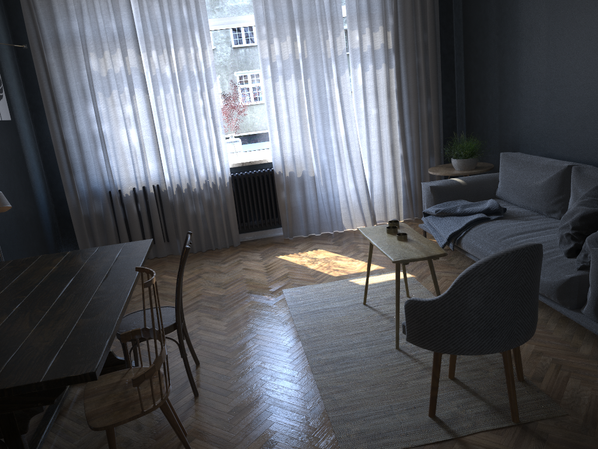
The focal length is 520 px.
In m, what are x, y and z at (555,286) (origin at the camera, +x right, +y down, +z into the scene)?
(1.35, 0.28, 2.73)

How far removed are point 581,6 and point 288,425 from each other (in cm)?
334

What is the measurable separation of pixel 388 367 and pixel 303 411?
0.56 meters

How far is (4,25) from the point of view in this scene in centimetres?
464

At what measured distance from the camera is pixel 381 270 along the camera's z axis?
13.8 feet

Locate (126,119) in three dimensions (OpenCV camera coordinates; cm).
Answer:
(-164, -107, 491)

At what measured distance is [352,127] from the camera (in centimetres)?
523

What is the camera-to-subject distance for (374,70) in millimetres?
5146

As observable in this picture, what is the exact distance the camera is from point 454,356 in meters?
2.55

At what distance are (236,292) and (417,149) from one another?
254 centimetres

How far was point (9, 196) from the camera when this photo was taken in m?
4.18

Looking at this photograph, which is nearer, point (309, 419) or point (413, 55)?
point (309, 419)

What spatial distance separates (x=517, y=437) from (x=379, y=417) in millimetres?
585

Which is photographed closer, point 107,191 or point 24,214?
point 24,214

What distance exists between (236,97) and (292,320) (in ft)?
8.14

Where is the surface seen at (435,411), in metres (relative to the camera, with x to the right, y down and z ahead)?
(0.63, 0.82, 2.36)

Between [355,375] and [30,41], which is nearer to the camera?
[355,375]

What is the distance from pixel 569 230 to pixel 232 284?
253 centimetres

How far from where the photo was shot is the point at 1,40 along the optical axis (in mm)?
4524

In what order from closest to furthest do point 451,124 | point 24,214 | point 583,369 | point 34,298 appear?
point 34,298 → point 583,369 → point 24,214 → point 451,124

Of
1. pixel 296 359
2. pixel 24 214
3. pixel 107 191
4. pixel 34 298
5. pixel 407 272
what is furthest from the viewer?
pixel 107 191

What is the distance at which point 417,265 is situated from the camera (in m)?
4.22

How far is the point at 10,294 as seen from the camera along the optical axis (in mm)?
2403
